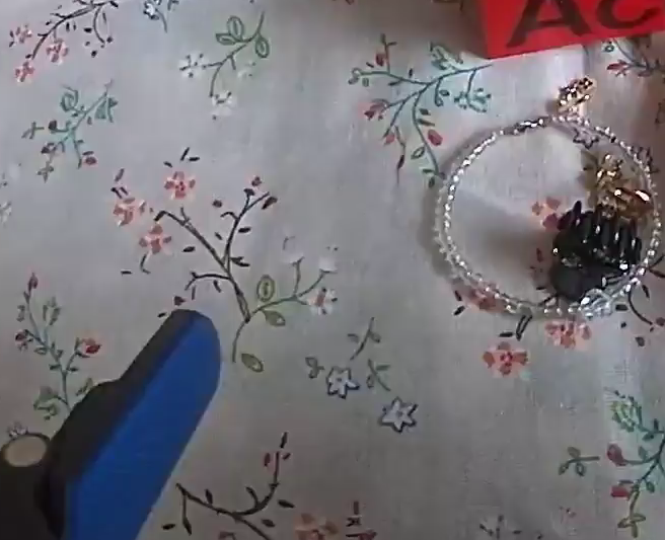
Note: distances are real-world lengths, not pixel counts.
distance from the point at [654, 164] to the point at [441, 109] is roughly 6.7cm
The range from the camera to the point at [433, 181] is 17.9cm.
The distance between the lens and the point at [503, 214] is 17.2cm.
The vector from the point at [243, 160] to the point at [560, 392] has a length of 11.9cm.
The distance between the lens and the point at [312, 159] is 19.3cm.
